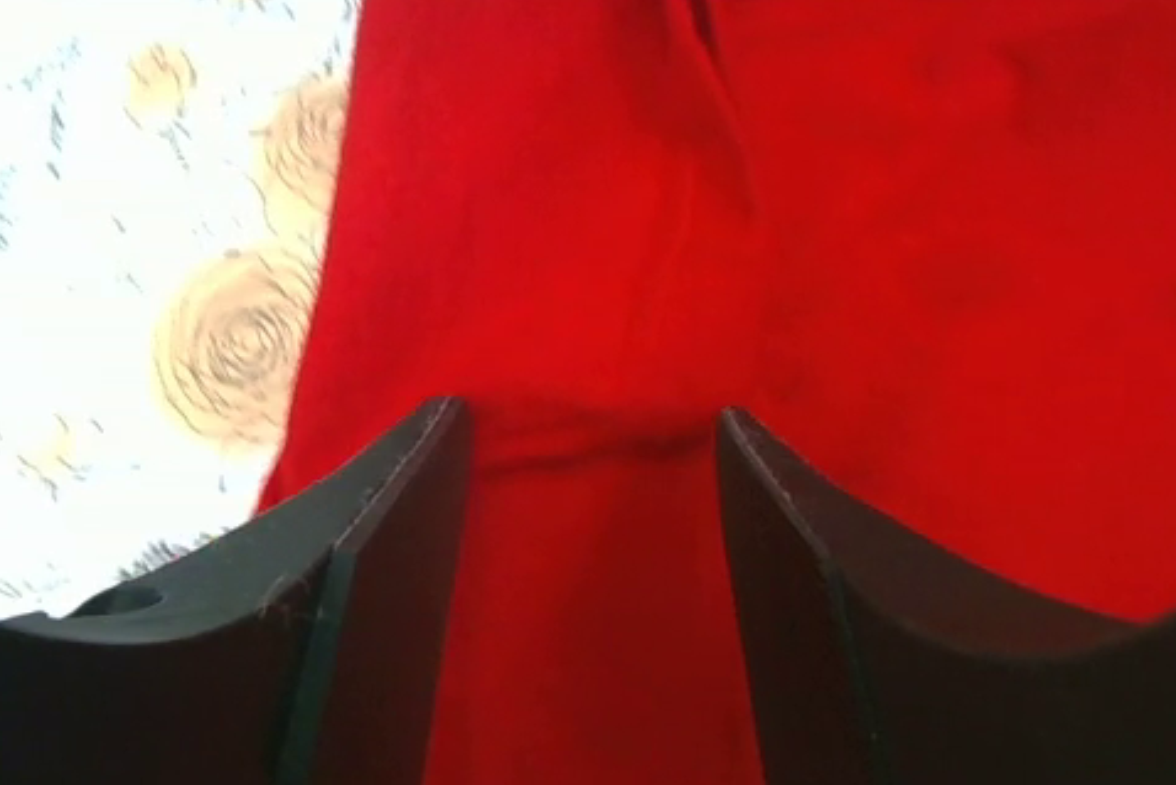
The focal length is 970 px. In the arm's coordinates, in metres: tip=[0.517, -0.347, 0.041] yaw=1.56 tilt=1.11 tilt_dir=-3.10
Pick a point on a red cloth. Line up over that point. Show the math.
Red cloth: at (899, 82)
Where the gripper would land: (589, 428)
Gap right in the image ≈ 0.055 m
Gap up in the image ≈ 0.064 m
Image right, in the arm's axes = (cos(yaw), sin(yaw)) = (cos(1.56), sin(1.56)) = (0.011, 1.000)
Image up, in the arm's axes = (-sin(yaw), cos(yaw)) = (-1.000, 0.011)
Move = gap right × image right + gap up × image up = 0.055 × (0.011, 1.000) + 0.064 × (-1.000, 0.011) = (-0.063, 0.056) m
New position = tip + move = (0.517, -0.347) + (-0.063, 0.056) = (0.454, -0.291) m
Distance to move = √((-0.063)² + 0.056²) = 0.084 m
Already lined up (within 0.02 m)? 0.084 ≥ 0.02, so no
